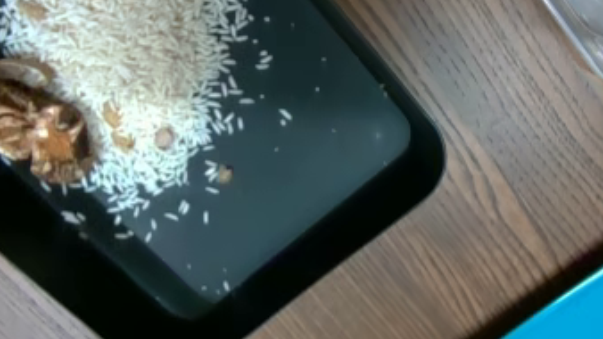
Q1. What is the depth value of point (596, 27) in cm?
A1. That's 26 cm.

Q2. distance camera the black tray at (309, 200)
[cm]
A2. I'd say 30 cm.

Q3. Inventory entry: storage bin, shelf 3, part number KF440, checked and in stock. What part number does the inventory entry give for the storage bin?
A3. The part number given is KF440.

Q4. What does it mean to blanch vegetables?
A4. Boil them briefly, then cool them in ice water

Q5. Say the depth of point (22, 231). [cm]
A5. I'd say 30 cm.

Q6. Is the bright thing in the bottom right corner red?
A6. No, it's blue.

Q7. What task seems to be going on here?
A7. Possibly picking or sorting items from rice

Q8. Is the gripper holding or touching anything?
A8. No gripper fingers can be clearly made out, so it isn't clear that anything is being held or touched.

